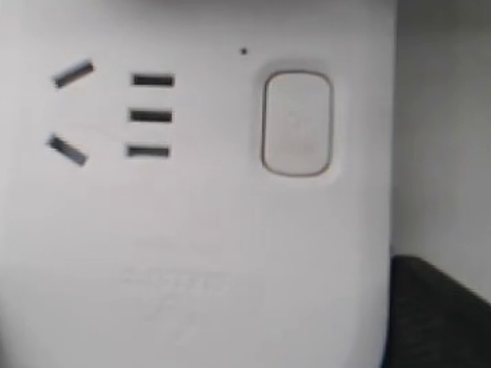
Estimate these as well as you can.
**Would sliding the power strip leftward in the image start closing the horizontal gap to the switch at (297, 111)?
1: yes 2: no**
2: no

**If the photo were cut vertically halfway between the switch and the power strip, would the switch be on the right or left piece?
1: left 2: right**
2: right

